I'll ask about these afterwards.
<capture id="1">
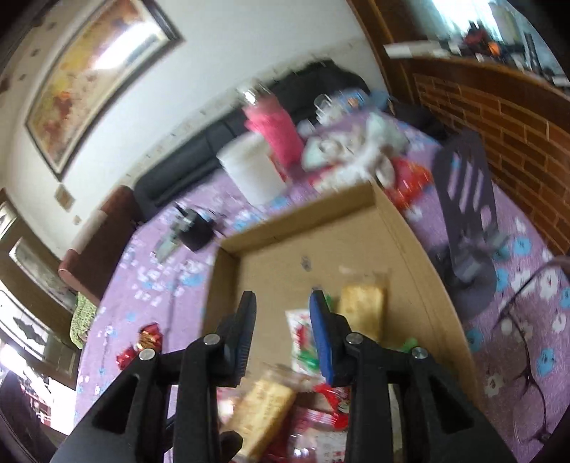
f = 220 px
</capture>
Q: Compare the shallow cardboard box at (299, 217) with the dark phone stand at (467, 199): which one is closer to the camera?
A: the dark phone stand
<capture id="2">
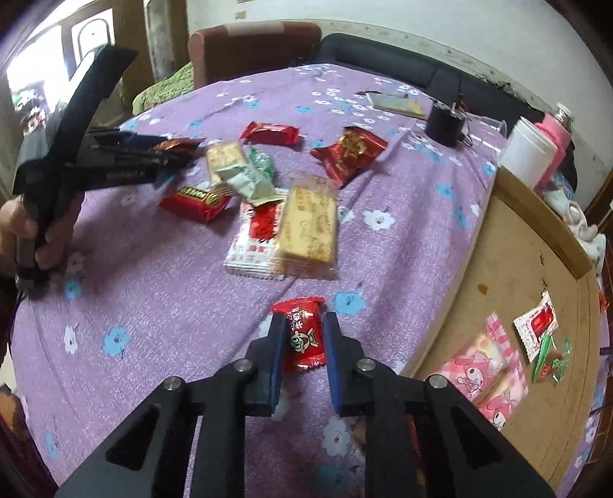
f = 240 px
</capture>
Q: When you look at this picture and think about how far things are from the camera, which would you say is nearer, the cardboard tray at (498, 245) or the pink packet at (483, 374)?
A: the pink packet
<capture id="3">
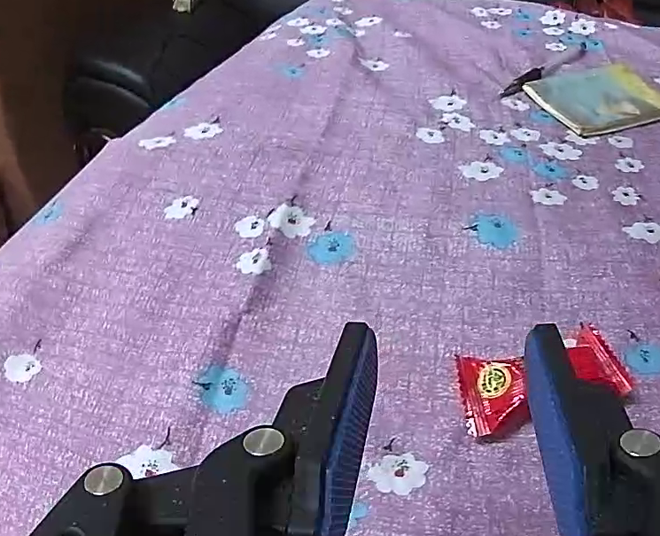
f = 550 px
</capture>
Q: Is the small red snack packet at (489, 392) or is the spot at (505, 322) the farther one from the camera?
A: the spot at (505, 322)
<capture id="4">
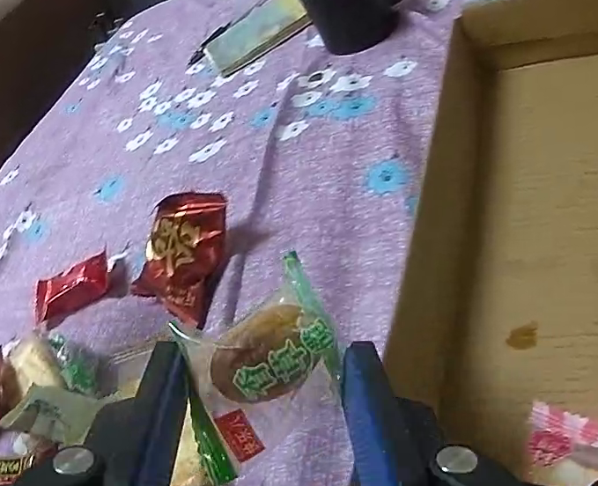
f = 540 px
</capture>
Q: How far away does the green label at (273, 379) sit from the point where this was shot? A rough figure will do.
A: 12 centimeters
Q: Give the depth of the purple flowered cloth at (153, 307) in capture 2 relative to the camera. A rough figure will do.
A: 13 centimeters
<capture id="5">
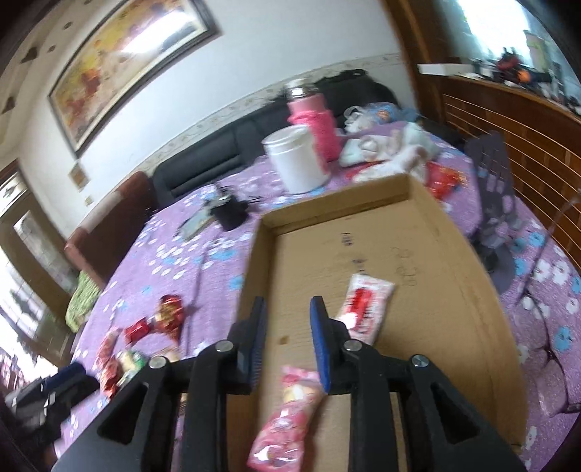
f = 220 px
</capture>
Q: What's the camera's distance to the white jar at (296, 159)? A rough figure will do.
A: 35 centimeters
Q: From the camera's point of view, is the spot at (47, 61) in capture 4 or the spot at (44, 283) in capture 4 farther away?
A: the spot at (47, 61) in capture 4
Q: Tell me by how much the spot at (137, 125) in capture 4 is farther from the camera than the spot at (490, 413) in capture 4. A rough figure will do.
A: 30 centimeters
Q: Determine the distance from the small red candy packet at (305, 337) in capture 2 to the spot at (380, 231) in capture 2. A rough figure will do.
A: 10 centimeters
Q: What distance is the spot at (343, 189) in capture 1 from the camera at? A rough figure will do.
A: 23 centimeters
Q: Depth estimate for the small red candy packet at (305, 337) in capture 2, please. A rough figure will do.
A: 12 centimeters
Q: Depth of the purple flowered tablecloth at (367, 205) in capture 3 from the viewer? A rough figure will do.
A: 30 centimeters
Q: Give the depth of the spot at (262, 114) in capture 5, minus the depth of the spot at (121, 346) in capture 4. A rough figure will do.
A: 99 centimeters
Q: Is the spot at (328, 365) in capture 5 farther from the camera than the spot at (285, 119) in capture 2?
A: no
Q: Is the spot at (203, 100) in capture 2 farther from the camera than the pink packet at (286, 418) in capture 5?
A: yes
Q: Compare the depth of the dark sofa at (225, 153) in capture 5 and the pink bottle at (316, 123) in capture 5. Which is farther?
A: the dark sofa
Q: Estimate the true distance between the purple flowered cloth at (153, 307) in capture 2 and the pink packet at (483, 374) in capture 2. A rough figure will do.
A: 21 centimeters
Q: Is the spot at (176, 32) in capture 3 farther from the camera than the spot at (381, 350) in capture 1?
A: yes
